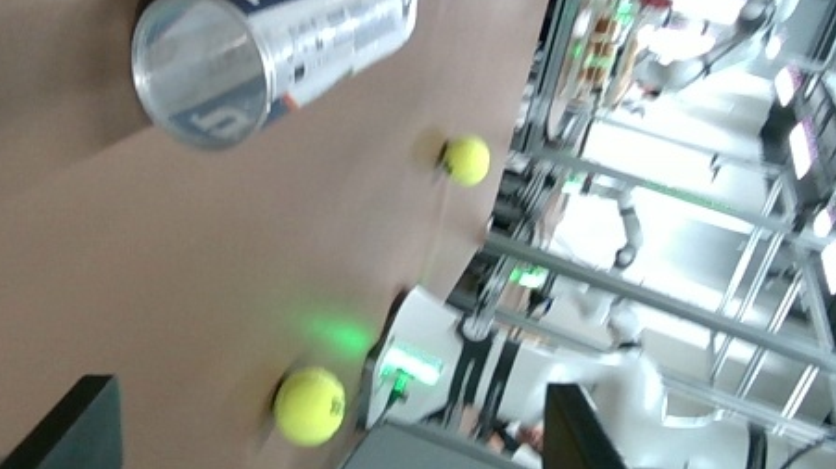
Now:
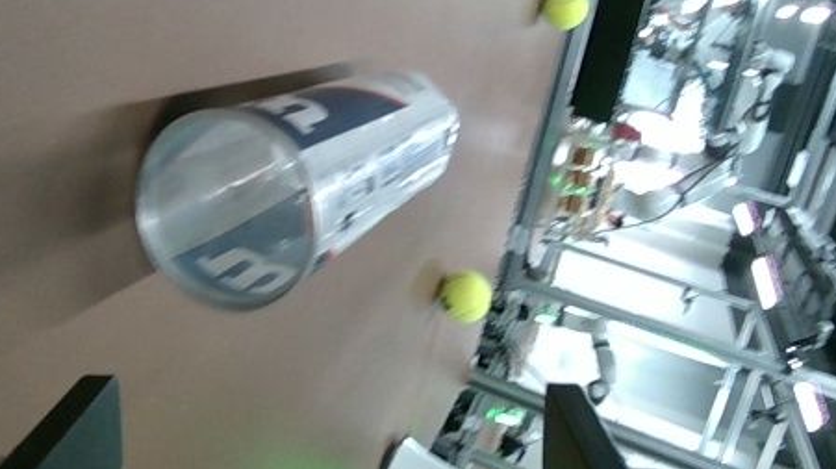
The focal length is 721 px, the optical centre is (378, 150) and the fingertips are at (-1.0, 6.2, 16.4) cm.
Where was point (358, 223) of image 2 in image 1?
[311, 78]
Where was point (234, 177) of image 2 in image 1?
[216, 48]
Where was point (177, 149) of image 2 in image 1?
[163, 22]
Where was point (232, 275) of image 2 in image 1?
[219, 127]
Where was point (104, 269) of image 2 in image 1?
[108, 120]
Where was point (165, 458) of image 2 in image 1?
[176, 281]
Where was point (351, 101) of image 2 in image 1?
out of view
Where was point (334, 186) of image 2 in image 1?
[284, 51]
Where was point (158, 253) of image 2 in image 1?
[153, 107]
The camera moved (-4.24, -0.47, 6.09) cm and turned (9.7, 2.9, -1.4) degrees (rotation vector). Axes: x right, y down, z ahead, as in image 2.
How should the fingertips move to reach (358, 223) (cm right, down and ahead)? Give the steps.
Same point in image 1: (311, 78)
Lens distortion: small
With the camera's turn undone = (311, 78) rotated by (-9.7, -2.9, 1.4) degrees = (274, 198)
Parallax in x = 274 − 358 = -84 px
Pixels from centre = 274 − 378 = -104 px
Depth = (focal length × move right − pixels from centre × move ahead) ÷ parallax = (721 × (-4.24) − (-104) × 6.09) ÷ (-84) = (-3057.04 − (-633.36)) ÷ (-84) = -2423.68 ÷ (-84) = 28.9 cm
Right of the camera = (x − centre x) × depth ÷ focal length = (358 − 378) × 28.9 ÷ 721 = -0.8 cm
Down from the camera = (y − centre y) × depth ÷ focal length = (223 − 150) × 28.9 ÷ 721 = 2.9 cm
From the fingertips = (right, down, depth) − fingertips = (-0.8, 2.9, 28.9) − (-1.0, 6.2, 16.4) = (0.2, -3.3, 12.5) cm
Between the fingers? no
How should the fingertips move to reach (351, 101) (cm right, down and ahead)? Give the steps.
Same point in image 1: out of view, so can't triangulate
Estimated depth ≈ 32.1 cm
Right of the camera = (x − centre x) × depth ÷ focal length = (351 − 378) × 32.1 ÷ 721 = -1.2 cm
Down from the camera = (y − centre y) × depth ÷ focal length = (101 − 150) × 32.1 ÷ 721 = -2.2 cm
From the fingertips = (right, down, depth) − fingertips = (-1.2, -2.2, 32.1) − (-1.0, 6.2, 16.4) = (-0.2, -8.4, 15.7) cm
Between the fingers? no
